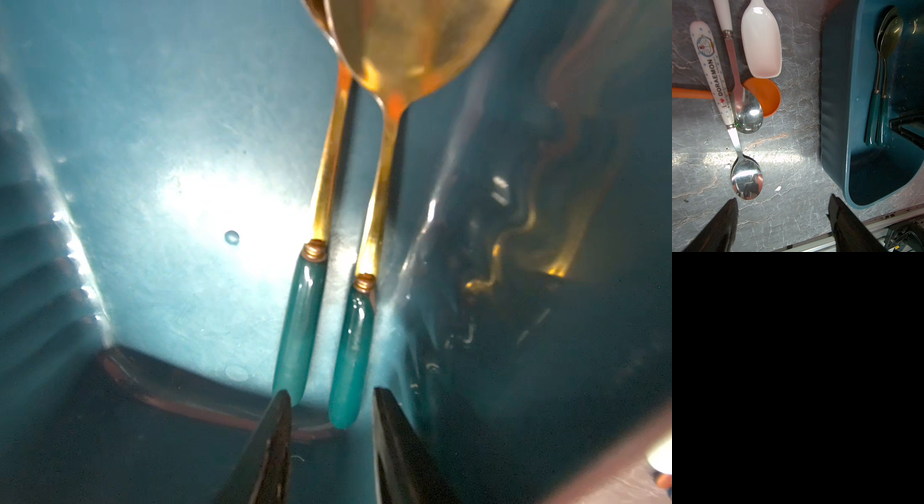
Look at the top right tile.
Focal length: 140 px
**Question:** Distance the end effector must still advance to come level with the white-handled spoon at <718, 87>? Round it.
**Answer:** The axial distance from the jaws to the white-handled spoon at <718, 87> is 6 centimeters.

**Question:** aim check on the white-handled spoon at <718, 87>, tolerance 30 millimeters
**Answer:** No

